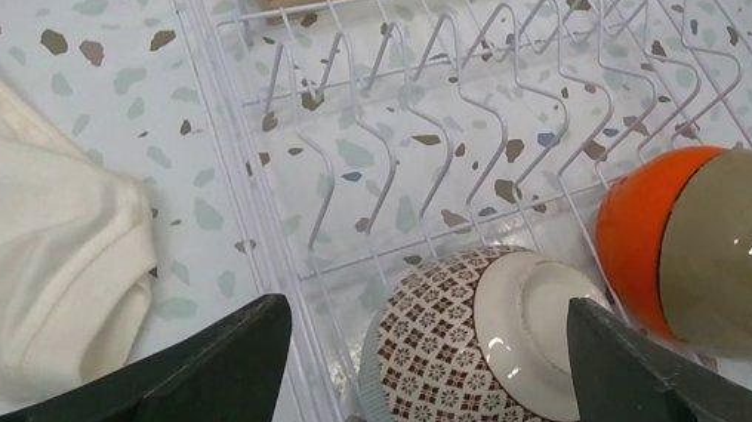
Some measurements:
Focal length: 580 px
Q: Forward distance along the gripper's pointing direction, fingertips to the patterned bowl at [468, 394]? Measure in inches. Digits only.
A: 0.7
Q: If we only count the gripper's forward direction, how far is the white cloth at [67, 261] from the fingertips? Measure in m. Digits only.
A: 0.084
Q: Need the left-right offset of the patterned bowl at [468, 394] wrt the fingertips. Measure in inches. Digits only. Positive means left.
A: -0.5
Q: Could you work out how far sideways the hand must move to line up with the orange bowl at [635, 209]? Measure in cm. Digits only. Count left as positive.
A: -9.8
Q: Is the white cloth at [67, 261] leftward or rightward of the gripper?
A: left
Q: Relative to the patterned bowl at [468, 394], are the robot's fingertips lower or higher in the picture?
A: higher
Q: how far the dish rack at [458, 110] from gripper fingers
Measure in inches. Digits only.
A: 9.9
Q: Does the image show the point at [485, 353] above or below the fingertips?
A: below
